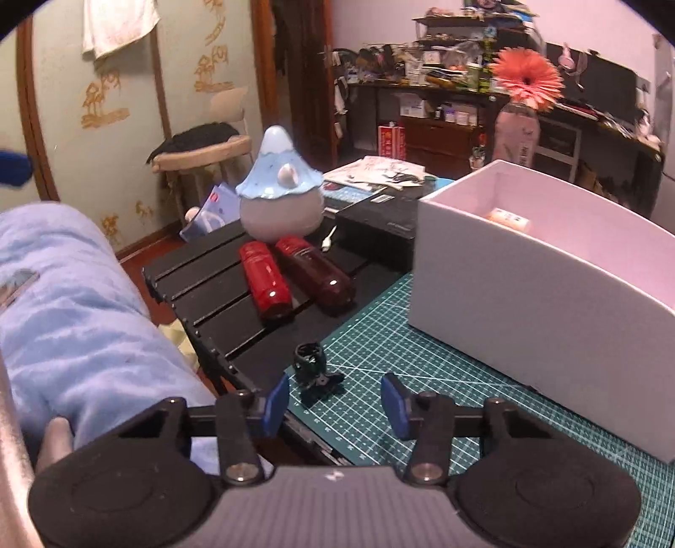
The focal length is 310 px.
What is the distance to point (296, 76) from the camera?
236.0 cm

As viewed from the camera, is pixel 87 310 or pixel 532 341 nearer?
pixel 532 341

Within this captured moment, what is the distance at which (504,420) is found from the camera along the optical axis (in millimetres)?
76

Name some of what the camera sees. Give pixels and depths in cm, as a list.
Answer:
- clip (313, 373): 20.6 cm

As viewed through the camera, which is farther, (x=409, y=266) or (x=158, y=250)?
(x=158, y=250)

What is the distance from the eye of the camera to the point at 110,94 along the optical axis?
3.144 feet

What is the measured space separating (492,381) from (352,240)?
0.719 ft

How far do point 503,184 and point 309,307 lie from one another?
0.272 metres

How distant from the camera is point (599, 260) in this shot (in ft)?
0.894

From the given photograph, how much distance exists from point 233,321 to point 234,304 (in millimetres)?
25

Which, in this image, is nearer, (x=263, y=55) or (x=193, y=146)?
(x=193, y=146)

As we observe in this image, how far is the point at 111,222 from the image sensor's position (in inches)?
51.25

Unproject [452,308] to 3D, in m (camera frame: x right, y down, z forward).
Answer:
(0.087, 0.002, 0.221)

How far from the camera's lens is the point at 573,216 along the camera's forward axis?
10.84 inches

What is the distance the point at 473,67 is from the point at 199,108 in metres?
1.557

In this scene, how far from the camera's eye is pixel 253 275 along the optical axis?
0.285 m

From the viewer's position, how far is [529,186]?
0.299 metres

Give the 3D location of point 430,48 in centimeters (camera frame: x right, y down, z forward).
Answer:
(64.7, -174.9, 151.3)
